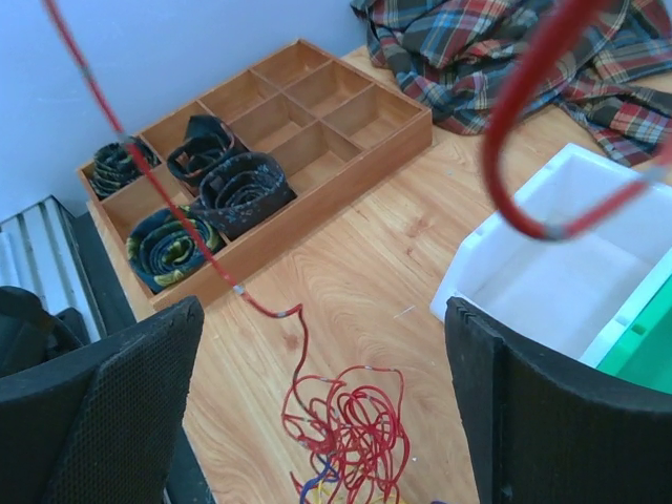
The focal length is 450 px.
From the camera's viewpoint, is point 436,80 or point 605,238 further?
point 436,80

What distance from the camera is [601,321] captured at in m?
0.362

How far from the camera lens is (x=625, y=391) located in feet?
0.240

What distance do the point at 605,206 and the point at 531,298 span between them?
3.75 inches

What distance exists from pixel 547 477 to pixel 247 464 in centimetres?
32.5

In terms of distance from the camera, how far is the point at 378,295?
0.420 m

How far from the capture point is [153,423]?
11.1 cm

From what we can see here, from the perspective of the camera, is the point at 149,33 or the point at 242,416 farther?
the point at 149,33

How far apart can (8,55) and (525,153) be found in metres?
0.569

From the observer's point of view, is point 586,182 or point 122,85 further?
point 122,85

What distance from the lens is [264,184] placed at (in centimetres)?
46.5

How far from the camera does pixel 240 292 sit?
17.62 inches

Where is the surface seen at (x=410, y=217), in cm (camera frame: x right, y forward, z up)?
(7.7, 46.6, 3.5)

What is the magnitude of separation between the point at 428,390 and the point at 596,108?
365 mm

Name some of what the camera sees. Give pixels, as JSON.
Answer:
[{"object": "taut red strand", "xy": [117, 126]}]

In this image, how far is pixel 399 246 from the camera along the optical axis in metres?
0.448

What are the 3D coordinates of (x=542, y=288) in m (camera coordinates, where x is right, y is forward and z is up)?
(0.179, 0.389, -0.031)

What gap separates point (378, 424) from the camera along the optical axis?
0.352 m
